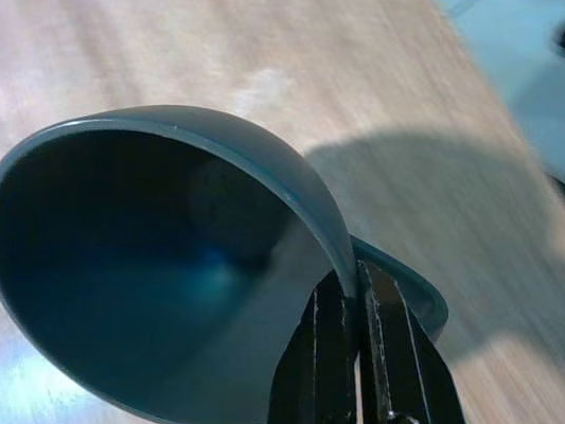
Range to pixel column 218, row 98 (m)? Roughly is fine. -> ~0.22 m.
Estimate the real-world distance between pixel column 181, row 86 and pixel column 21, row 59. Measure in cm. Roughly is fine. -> ~11 cm.
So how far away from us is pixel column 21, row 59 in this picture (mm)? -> ~262 mm.
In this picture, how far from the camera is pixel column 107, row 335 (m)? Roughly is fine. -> ~0.13 m.
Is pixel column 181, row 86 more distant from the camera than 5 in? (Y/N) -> Y.
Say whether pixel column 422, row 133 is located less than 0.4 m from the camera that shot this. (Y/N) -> Y.
